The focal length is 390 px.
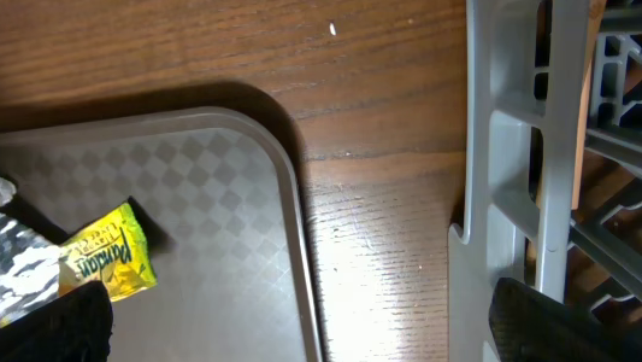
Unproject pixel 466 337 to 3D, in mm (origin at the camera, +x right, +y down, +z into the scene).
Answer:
(84, 90, 235)

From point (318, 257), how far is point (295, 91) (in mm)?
107

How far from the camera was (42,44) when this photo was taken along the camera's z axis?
0.224m

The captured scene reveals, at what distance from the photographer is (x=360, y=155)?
232 millimetres

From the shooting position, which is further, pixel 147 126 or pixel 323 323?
pixel 323 323

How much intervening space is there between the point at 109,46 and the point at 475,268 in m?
0.239

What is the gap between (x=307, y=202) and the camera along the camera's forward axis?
245 millimetres

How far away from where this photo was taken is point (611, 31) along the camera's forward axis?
0.176 m

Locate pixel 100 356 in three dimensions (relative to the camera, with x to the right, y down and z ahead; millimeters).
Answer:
(-52, 41, 89)

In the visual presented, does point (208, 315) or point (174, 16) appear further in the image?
point (208, 315)

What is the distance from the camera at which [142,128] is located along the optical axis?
23.2 centimetres

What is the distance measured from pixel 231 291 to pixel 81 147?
0.452 feet

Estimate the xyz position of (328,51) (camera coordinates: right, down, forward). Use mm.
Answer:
(4, -71, 214)

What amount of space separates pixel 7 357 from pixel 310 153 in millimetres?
185

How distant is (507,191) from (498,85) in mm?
43

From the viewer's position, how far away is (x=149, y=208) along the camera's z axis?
0.251 meters

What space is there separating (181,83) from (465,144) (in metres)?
0.168

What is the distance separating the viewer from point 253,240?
0.829 ft

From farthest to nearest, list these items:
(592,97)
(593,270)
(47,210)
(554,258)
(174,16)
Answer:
(47,210) > (593,270) > (174,16) > (592,97) > (554,258)

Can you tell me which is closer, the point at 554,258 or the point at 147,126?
the point at 554,258

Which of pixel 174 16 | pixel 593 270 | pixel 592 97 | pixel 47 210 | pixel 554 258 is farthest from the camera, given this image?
pixel 47 210

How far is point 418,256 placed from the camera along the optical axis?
251 millimetres

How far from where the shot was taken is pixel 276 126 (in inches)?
9.05
